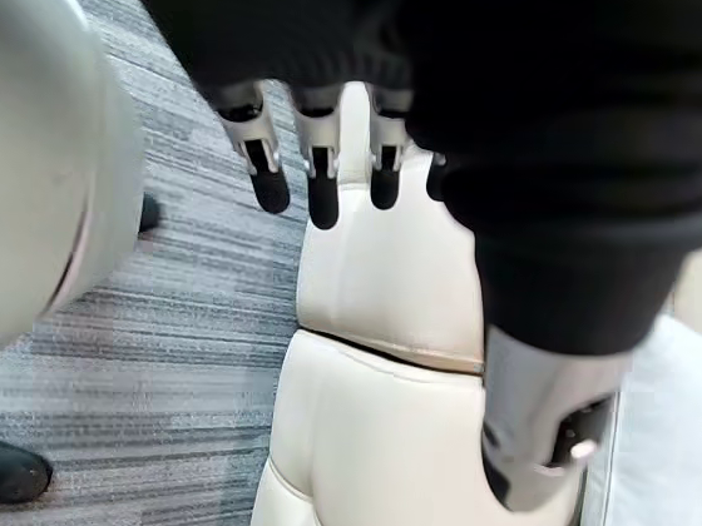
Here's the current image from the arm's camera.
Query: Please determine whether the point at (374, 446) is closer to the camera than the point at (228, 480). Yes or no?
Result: yes
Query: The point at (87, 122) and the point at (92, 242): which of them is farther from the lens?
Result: point at (92, 242)
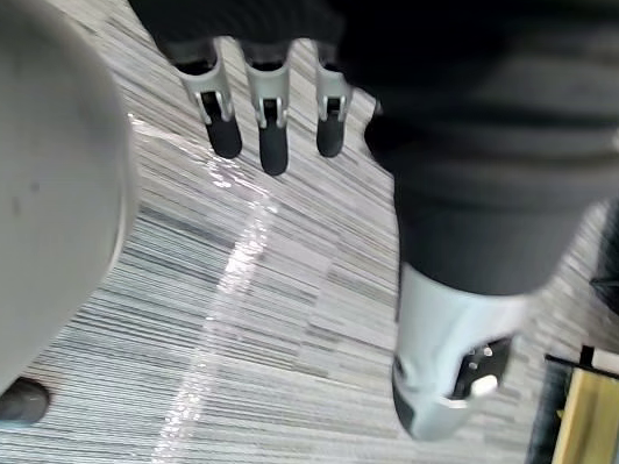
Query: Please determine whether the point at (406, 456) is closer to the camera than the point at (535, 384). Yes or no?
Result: yes
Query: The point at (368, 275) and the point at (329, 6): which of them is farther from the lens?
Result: point at (368, 275)
